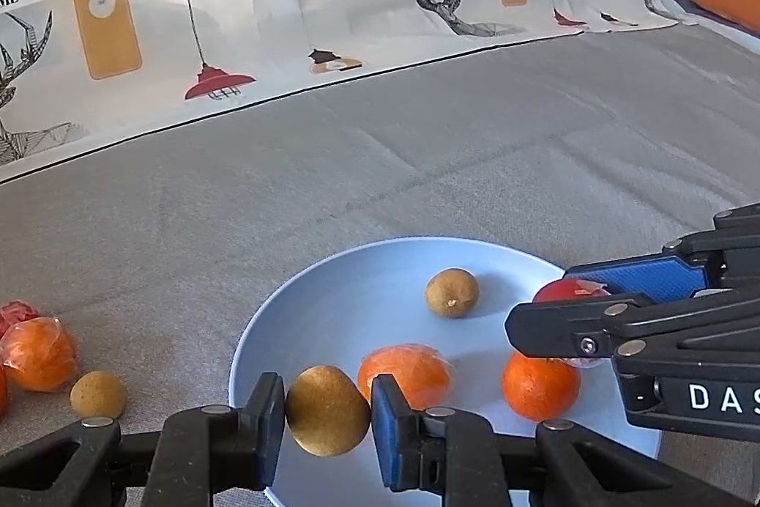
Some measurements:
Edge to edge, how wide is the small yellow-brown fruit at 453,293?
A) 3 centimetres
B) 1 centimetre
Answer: A) 3 centimetres
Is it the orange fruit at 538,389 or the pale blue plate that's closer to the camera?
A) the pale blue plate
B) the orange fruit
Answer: B) the orange fruit
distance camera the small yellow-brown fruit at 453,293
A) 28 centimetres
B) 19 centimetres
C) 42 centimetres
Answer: A) 28 centimetres
